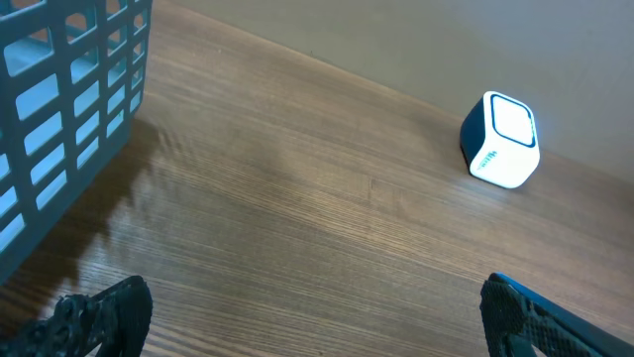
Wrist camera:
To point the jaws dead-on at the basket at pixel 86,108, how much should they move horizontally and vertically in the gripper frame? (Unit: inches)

left by 5.5 in and up by 1.0 in

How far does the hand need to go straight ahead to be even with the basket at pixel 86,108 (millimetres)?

119 mm

